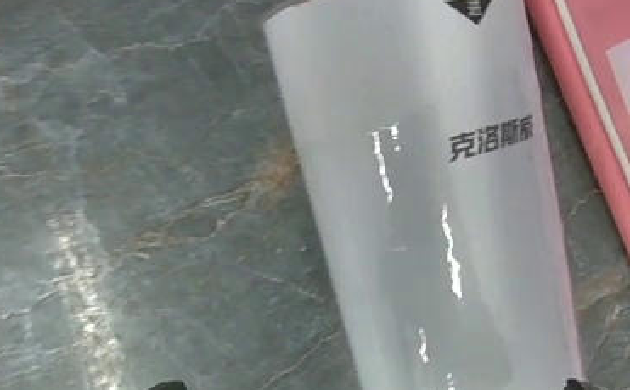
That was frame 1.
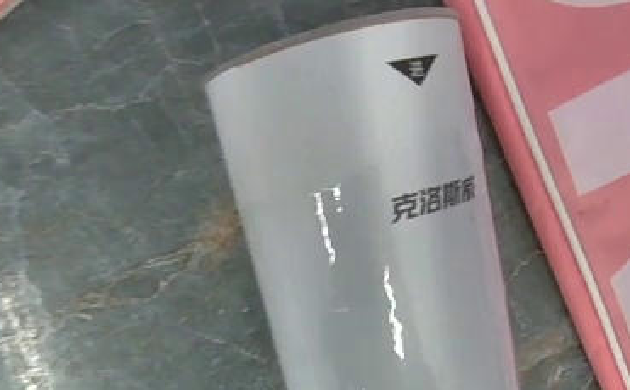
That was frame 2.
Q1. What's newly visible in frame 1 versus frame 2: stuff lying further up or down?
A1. down

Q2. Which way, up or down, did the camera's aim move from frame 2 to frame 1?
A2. down

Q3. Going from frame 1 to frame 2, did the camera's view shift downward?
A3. no

